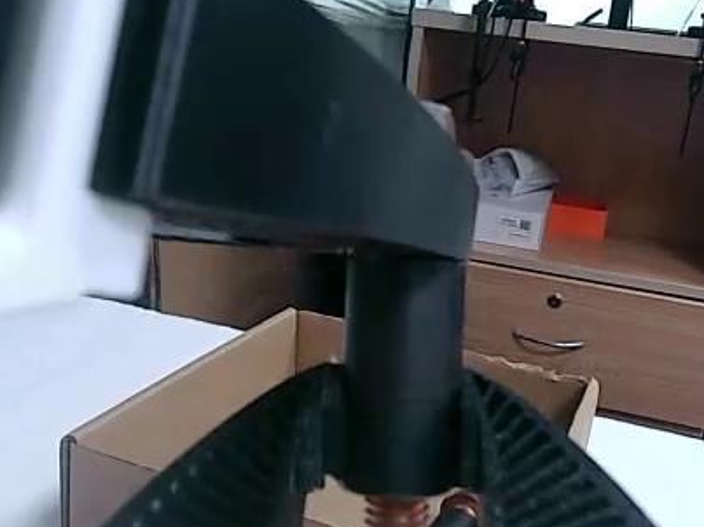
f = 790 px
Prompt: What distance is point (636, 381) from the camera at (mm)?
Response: 1101mm.

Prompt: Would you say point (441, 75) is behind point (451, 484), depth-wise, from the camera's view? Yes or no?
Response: yes

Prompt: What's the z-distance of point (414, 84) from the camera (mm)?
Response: Close to 1160mm.

